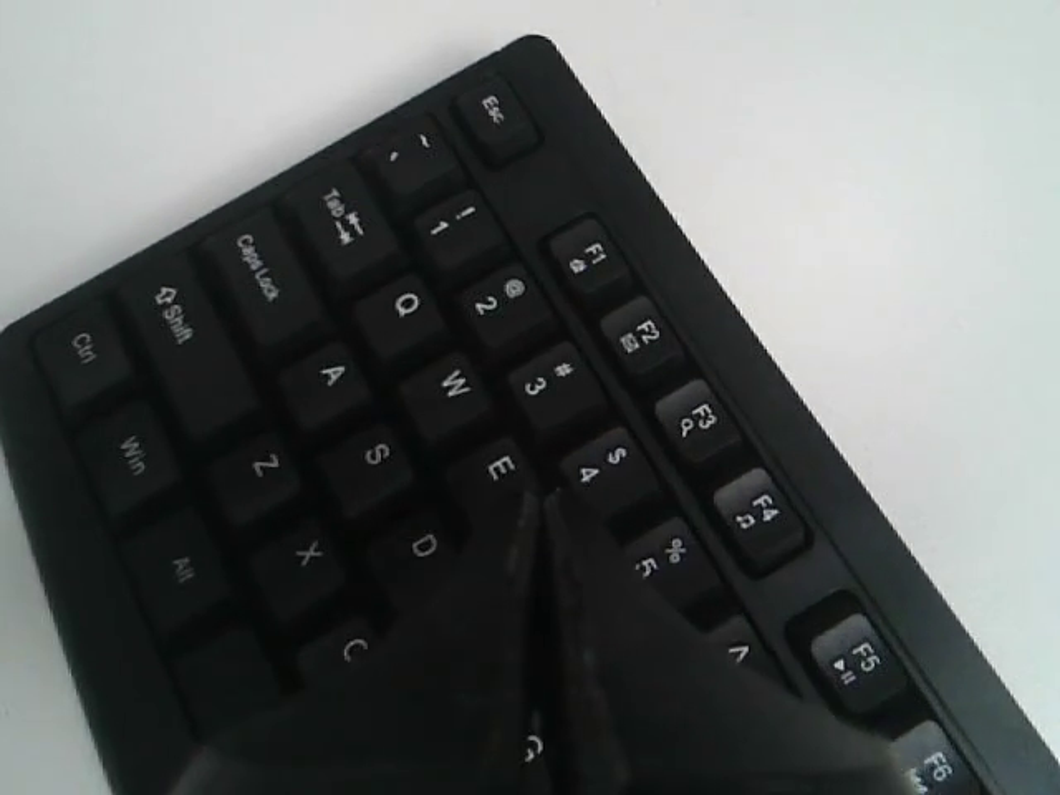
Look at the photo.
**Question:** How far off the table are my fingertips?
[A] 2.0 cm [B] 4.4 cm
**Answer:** B

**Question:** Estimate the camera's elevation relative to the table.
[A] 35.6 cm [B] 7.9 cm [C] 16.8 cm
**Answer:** C

